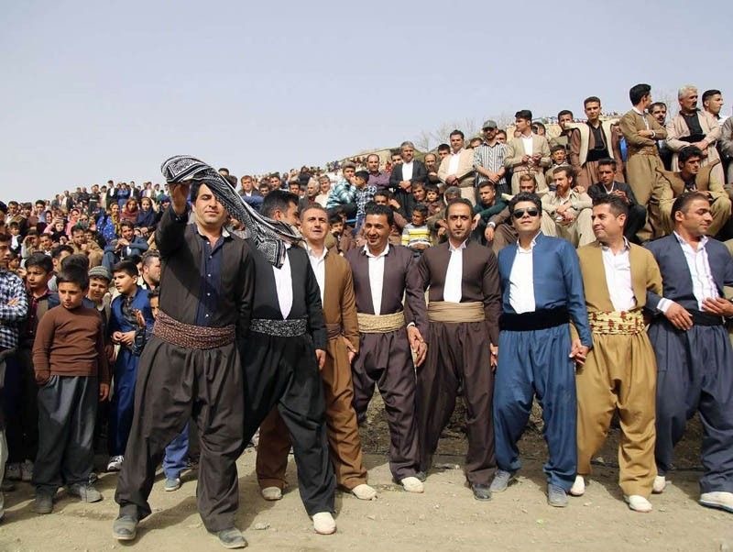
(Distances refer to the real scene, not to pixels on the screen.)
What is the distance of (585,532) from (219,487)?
220 cm

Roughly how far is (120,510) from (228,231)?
1735mm

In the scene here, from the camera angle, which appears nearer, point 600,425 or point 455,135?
point 600,425

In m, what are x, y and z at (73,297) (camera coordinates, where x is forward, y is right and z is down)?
(4.43, -2.12, 0.16)

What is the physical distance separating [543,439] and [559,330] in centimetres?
205

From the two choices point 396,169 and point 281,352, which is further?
point 396,169

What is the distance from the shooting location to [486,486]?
170 inches

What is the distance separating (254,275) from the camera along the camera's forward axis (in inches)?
151

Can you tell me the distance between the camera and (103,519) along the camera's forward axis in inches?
154

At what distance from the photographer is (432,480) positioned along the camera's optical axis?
182 inches

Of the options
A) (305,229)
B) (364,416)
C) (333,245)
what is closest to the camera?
(305,229)

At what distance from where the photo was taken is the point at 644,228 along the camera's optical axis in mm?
6836

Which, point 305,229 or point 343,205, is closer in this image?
point 305,229

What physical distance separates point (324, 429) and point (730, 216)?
5.04 meters

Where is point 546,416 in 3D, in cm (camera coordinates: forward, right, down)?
(421, 124, 97)

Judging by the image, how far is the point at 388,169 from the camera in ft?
43.4

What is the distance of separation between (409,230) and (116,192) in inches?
415

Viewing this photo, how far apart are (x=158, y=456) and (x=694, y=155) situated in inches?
238

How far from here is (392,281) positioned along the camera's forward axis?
15.1 feet

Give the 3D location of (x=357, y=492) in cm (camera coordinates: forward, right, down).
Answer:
(425, -6, 150)

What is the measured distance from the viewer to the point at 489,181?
8156 millimetres

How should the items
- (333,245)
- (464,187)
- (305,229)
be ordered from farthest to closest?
(464,187) → (333,245) → (305,229)

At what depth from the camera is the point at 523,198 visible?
14.5ft
